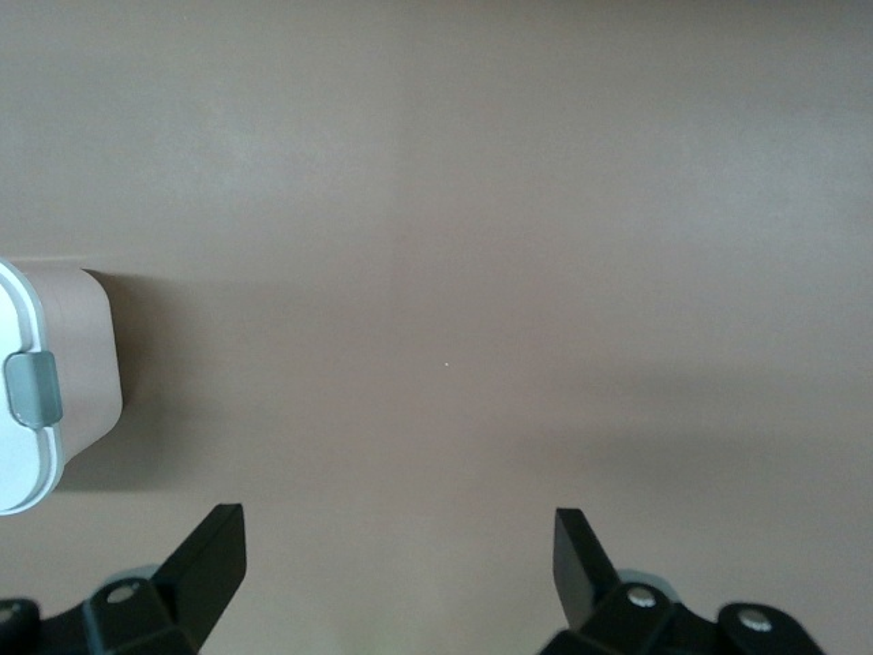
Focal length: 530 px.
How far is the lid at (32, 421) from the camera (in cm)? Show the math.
Physical span ≈ 19.5 cm
Endpoints: (32, 287), (32, 505)
Apparent span = 505 - 287 = 218 px
Depth = focal length × physical span / apparent span = 530 × 19.5 / 218 = 47.4 cm
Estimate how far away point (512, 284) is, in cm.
57.0
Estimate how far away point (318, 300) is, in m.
0.579
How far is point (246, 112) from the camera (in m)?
0.550
